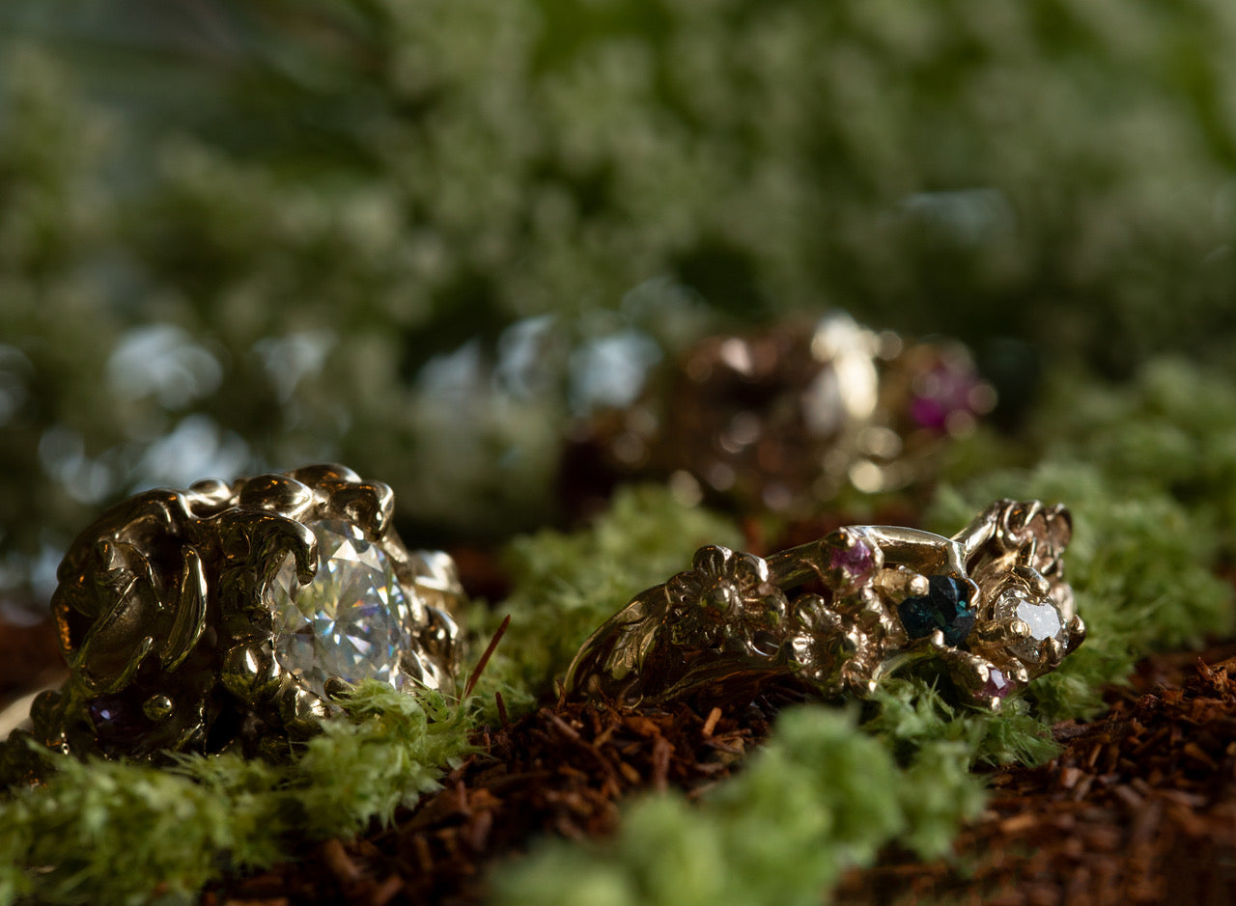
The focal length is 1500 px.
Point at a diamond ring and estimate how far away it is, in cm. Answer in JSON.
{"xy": [848, 615], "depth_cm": 5.9}
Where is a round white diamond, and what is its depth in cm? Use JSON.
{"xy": [341, 613], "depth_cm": 6.2}
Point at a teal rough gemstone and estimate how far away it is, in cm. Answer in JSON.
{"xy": [940, 610], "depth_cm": 5.9}
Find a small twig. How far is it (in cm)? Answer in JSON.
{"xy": [486, 657], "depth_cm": 6.2}
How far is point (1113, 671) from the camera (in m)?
0.066
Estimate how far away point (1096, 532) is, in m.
0.074
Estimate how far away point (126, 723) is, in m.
0.062
